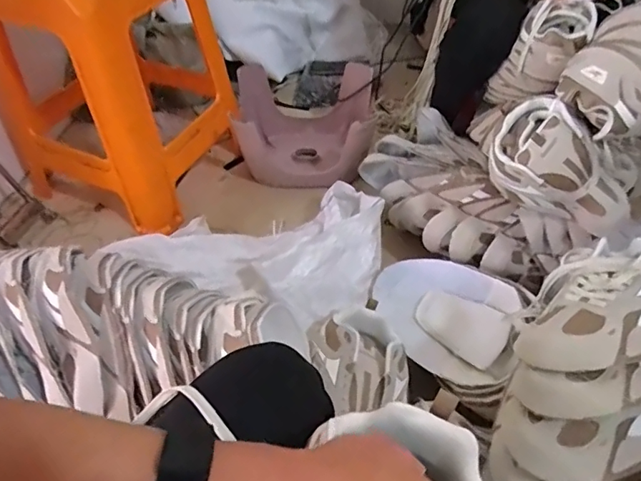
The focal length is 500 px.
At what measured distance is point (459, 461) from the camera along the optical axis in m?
0.351

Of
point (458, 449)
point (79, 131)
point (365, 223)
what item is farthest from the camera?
point (79, 131)

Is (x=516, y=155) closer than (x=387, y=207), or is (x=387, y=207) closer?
(x=516, y=155)

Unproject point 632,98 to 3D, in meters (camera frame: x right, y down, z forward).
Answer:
(0.412, -0.188, 0.658)

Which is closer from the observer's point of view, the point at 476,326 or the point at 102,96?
the point at 476,326

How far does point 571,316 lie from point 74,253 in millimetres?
620

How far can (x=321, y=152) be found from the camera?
3.726ft

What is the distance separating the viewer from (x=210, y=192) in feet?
3.580

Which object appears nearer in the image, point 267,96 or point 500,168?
point 500,168

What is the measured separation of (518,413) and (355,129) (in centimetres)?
61.4

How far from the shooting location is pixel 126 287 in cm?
62.9

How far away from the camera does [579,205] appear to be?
2.420 ft

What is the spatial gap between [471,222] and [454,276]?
0.105 meters

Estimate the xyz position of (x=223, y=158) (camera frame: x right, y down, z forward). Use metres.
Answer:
(-0.217, -0.183, 1.112)

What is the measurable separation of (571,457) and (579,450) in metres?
0.010

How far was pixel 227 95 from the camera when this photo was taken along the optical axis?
3.569 feet

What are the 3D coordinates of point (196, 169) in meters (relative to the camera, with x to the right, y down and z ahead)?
(-0.275, -0.158, 1.101)

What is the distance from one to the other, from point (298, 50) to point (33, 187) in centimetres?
75.2

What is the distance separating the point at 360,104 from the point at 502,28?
324 millimetres

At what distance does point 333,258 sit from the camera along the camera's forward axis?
80.4 centimetres

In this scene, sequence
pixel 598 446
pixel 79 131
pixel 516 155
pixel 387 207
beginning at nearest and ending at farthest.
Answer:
pixel 598 446 < pixel 516 155 < pixel 387 207 < pixel 79 131

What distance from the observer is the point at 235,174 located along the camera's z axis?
1.119 metres

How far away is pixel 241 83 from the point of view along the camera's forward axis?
1143mm
